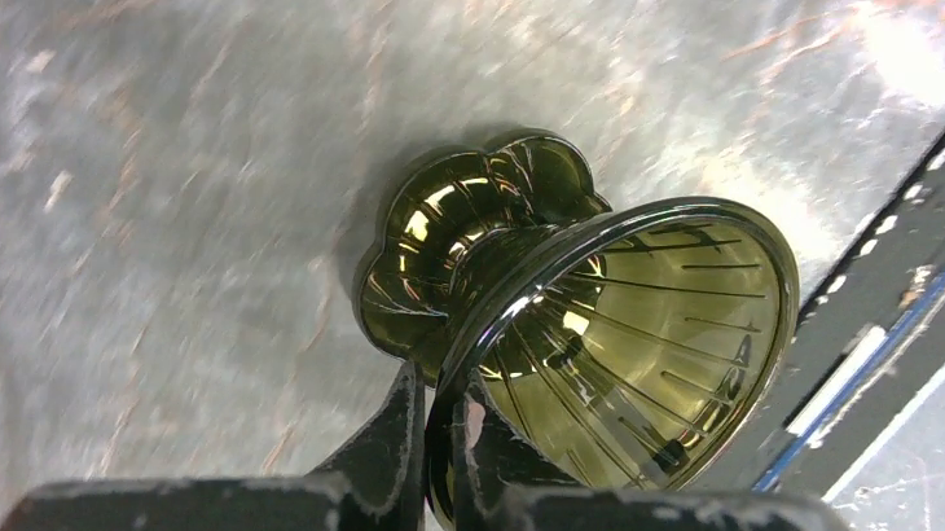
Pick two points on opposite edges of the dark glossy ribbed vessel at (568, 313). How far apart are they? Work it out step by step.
Actual size ≈ 12.7 cm
Opposite edges: (374, 241), (767, 387)
Size in pixels = √((767 - 374)² + (387 - 241)²) = 419 px
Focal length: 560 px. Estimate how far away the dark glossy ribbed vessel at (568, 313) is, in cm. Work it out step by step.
Distance = focal length × actual size / size in pixels = 560 × 12.7 / 419 = 17.0 cm
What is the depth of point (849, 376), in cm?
29.4
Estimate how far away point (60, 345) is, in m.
0.176
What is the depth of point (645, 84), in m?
0.192
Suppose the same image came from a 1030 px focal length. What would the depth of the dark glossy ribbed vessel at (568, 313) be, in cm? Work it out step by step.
Distance = focal length × actual size / size in pixels = 1030 × 12.7 / 419 = 31.2 cm
